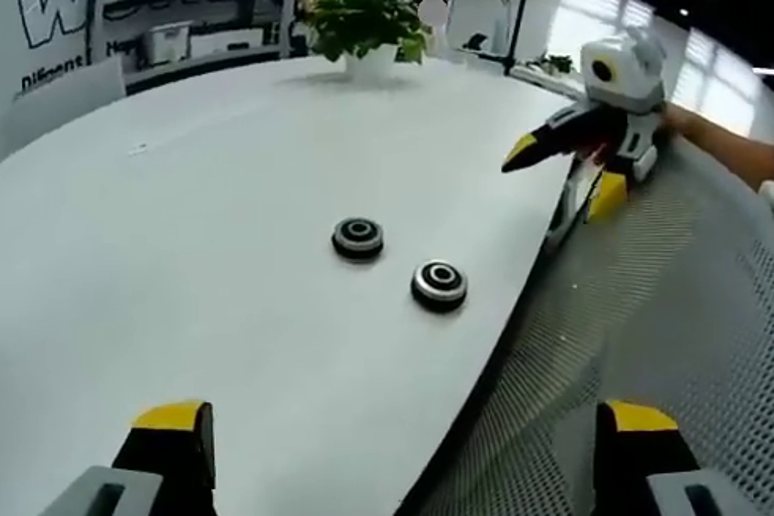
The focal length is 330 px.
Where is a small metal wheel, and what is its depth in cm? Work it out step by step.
Location: (437, 281)
Edge pixels: (412, 286), (467, 286)
Apparent size = 467 - 412 = 55 px
Real size: about 4.3 cm
Distance = focal length * real size / apparent size = 330 * 4.3 / 55 = 25.8 cm
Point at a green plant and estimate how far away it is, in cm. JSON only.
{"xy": [353, 21], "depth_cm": 70.5}
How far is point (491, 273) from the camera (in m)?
0.295
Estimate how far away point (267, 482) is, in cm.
13.2
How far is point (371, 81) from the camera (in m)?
0.857
